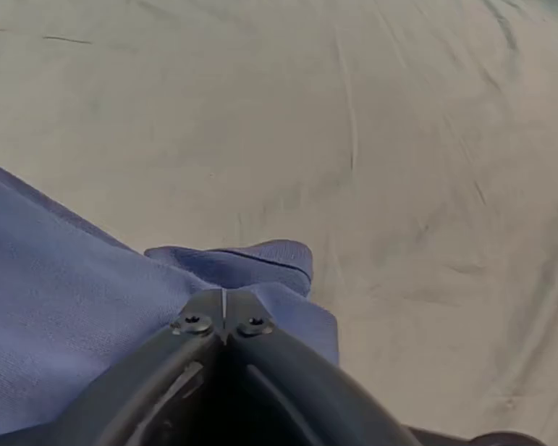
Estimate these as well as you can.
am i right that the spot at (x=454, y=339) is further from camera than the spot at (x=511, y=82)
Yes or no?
no
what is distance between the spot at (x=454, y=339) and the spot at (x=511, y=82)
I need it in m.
0.300
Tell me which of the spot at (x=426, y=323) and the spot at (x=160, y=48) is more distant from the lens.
spot at (x=160, y=48)
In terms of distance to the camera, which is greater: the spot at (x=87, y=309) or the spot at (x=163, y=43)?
spot at (x=163, y=43)
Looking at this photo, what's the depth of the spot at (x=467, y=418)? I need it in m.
0.142
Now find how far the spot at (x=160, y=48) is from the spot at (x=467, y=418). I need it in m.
0.297
